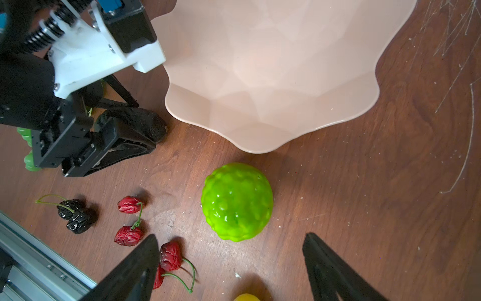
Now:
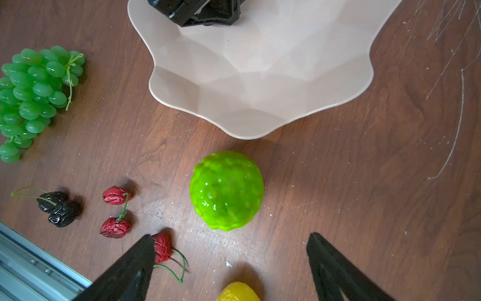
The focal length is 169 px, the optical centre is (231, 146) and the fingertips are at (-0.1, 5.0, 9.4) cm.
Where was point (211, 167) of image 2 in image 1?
[222, 179]
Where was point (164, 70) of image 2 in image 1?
[178, 87]
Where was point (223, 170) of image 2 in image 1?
[233, 183]
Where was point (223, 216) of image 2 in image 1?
[233, 227]
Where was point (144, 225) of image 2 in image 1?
[155, 234]
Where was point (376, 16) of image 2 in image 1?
[381, 37]
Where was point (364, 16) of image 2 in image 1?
[368, 36]
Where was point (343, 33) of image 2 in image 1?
[349, 51]
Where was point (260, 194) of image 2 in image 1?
[270, 206]
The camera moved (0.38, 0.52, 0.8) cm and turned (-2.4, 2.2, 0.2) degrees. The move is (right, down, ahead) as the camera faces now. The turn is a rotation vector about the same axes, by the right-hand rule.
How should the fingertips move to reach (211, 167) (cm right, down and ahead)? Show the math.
Match in image 1: (222, 179)
Lens distortion: small
Without the rotation = (222, 179) rotated by (2.4, -2.2, -0.2) degrees = (216, 172)
Parallax in x = 216 - 211 = 5 px, too small to triangulate
Depth ≈ 15.3 cm
Right of the camera ≈ -1.8 cm
Down from the camera ≈ 1.7 cm
From the fingertips = (right, down, depth) - fingertips = (-1.8, 1.7, 15.3) - (-0.1, 5.0, 9.4) = (-1.7, -3.3, 5.9) cm
If I closed now, would that point be between the fingertips? no
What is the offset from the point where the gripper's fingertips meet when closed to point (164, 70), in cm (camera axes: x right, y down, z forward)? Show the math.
Match in image 1: (178, 87)
Lens distortion: small
Without the rotation = (178, 87) rotated by (2.4, -2.2, -0.2) degrees = (170, 78)
Parallax in y = 78 - 70 = 8 px, too small to triangulate
Depth ≈ 18.3 cm
Right of the camera ≈ -7.3 cm
Down from the camera ≈ -7.7 cm
From the fingertips = (right, down, depth) - fingertips = (-7.3, -7.7, 18.3) - (-0.1, 5.0, 9.4) = (-7.2, -12.7, 8.9) cm
If I closed now, would that point be between the fingertips? no
